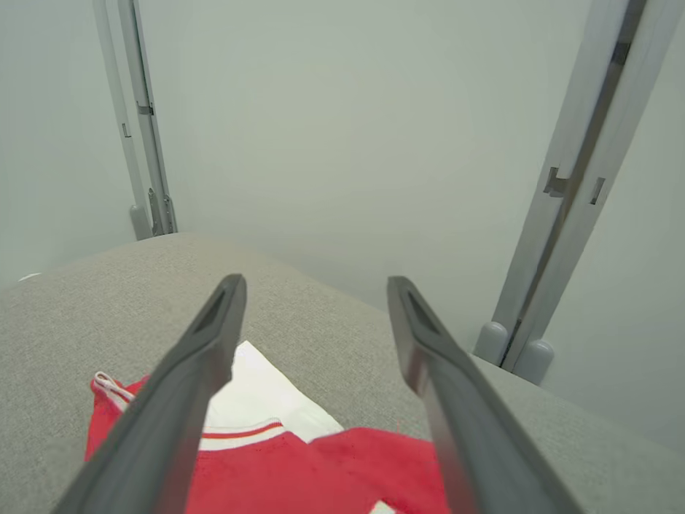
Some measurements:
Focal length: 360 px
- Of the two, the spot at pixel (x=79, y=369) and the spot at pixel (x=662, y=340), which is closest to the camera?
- the spot at pixel (x=79, y=369)
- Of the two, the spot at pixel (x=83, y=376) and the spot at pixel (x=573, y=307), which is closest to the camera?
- the spot at pixel (x=83, y=376)
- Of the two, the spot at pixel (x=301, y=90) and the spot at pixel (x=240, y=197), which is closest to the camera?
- the spot at pixel (x=301, y=90)
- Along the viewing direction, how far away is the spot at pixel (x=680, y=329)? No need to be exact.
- 49 cm
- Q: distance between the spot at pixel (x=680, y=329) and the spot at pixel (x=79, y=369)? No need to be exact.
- 69 cm
